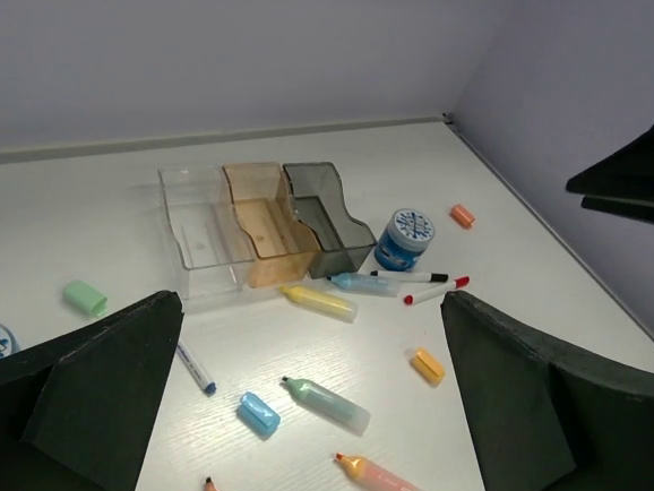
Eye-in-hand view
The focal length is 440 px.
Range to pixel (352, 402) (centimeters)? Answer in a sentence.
The distance between the lens and pixel (352, 402) is 47.8 cm.

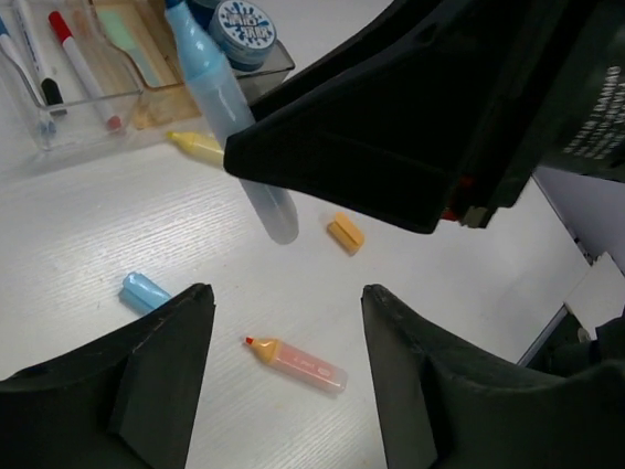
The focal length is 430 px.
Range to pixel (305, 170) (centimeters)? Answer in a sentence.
The distance between the lens and pixel (305, 170) is 15.7 cm.

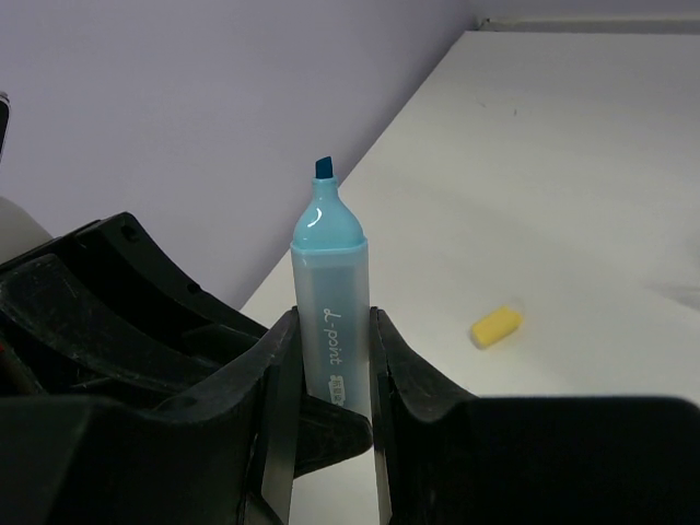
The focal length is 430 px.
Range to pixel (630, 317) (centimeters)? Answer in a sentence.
The distance between the lens and pixel (630, 317) is 34.8 cm.

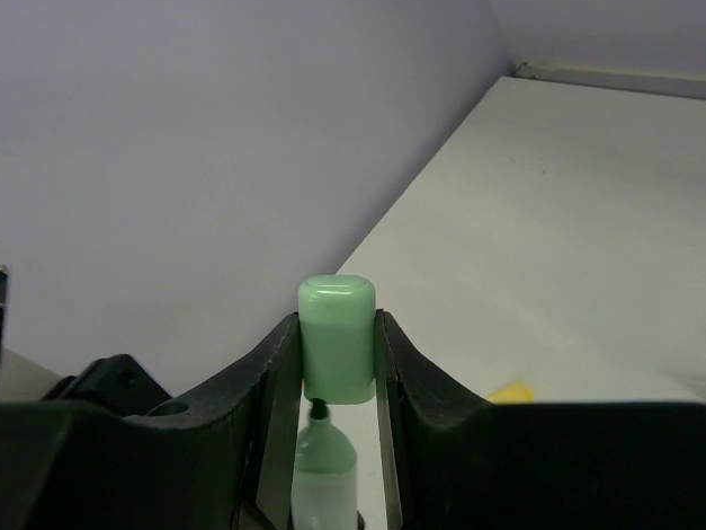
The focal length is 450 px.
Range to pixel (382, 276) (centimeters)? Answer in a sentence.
The distance between the lens and pixel (382, 276) is 60.4 cm.

